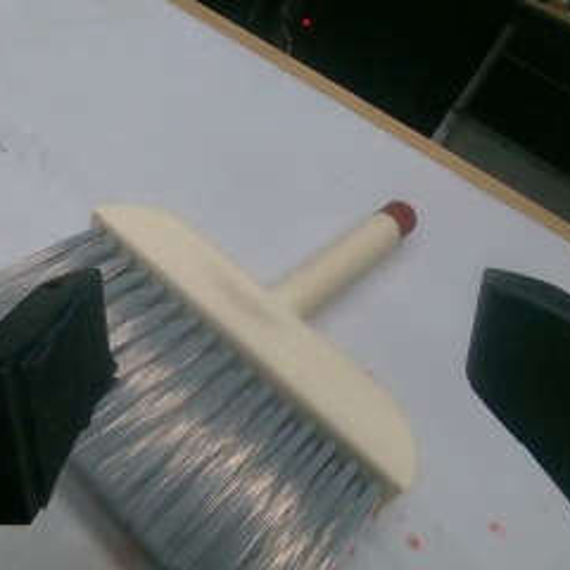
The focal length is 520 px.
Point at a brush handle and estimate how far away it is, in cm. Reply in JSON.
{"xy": [369, 241], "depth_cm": 28.5}
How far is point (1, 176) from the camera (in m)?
0.242
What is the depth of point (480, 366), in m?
0.094
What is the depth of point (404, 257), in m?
0.310
